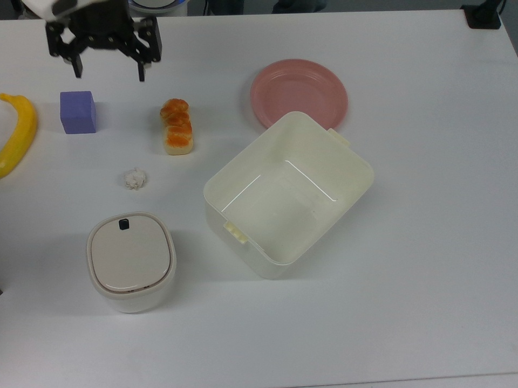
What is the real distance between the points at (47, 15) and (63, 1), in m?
0.022
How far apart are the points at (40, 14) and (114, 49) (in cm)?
15.0
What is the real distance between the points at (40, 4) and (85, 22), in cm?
7.7
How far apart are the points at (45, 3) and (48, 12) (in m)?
0.009
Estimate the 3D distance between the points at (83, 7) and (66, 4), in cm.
4.1
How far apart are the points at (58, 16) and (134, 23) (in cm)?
12.7
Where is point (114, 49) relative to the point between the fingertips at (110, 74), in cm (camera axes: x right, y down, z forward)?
1.6, -1.7, -6.2
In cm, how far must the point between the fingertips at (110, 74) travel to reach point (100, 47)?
6.8
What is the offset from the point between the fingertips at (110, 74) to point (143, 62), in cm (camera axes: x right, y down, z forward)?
5.2, -0.6, -4.4
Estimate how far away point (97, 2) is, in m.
0.557
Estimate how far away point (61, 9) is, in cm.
51.7
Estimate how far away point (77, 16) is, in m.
0.572
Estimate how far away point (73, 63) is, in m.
0.678
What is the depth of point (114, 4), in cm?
56.1
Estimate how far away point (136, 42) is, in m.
0.659
